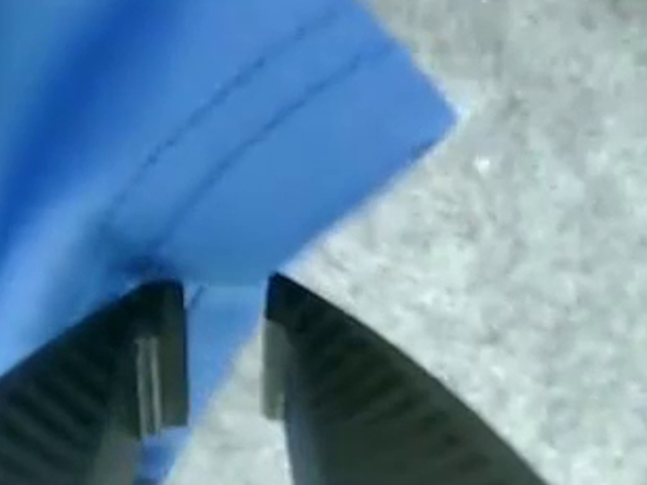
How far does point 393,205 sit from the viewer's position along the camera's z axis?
14.2 cm

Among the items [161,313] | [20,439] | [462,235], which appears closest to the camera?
[20,439]

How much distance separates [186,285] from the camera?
134mm

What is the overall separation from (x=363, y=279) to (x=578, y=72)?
4.4cm

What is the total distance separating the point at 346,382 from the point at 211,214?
0.031 metres

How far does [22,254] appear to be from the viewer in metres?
0.123

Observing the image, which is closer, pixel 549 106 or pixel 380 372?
pixel 380 372

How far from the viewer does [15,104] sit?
0.374 feet

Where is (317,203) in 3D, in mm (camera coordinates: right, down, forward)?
(-1, -5, 128)

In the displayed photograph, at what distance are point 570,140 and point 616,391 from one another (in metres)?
0.050

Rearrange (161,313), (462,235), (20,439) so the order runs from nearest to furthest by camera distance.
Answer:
1. (20,439)
2. (161,313)
3. (462,235)

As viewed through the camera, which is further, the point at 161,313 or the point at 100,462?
the point at 161,313

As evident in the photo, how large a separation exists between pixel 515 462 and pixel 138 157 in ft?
0.187

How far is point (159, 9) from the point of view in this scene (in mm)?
111

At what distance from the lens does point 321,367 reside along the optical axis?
0.113 metres

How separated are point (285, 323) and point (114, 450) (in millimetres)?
27

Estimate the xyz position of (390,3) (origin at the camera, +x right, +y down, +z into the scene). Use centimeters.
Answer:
(0.9, -3.1, 12.3)

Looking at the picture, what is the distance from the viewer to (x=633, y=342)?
16.1 cm

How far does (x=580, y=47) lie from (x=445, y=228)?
0.033 metres

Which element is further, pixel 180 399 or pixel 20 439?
pixel 180 399

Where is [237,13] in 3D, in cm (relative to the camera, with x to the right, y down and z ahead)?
(-1.0, -2.7, 11.2)

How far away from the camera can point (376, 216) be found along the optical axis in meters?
0.143

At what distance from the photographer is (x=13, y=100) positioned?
11.4 centimetres
